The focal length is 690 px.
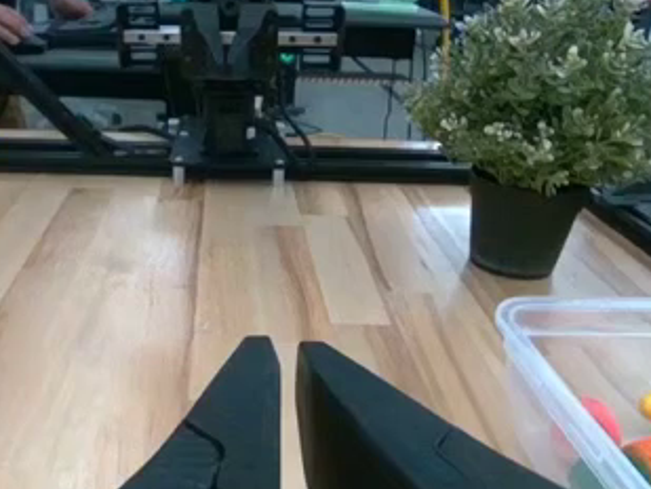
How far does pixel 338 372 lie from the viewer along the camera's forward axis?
9.2 centimetres

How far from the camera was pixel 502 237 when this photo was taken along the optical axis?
0.56 m

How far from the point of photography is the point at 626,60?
0.48 m

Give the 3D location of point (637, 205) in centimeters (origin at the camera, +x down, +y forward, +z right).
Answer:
(-3.8, 72.8, 29.9)

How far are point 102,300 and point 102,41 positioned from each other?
75.5cm

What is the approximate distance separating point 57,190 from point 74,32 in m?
0.53

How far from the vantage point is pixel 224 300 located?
0.49 m

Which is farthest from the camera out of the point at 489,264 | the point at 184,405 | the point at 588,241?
the point at 588,241

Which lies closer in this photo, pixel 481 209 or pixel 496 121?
pixel 496 121

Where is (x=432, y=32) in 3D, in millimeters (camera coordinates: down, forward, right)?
(-316, 1063, 154)

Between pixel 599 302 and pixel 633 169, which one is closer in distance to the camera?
pixel 599 302

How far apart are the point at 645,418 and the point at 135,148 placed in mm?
550

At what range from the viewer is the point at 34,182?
2.249ft

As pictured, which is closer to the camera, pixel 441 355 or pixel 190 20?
pixel 441 355

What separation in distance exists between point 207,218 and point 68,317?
0.21 meters

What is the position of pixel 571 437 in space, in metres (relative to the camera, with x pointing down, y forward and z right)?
(0.077, 0.291, 0.096)

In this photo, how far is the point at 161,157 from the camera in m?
0.73

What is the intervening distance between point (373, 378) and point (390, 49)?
3.388 ft

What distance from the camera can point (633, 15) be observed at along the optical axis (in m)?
0.51

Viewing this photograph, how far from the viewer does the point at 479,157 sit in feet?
1.66

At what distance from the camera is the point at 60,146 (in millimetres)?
745

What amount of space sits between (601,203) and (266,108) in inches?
13.98

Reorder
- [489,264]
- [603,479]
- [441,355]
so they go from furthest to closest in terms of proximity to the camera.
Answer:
[489,264], [441,355], [603,479]
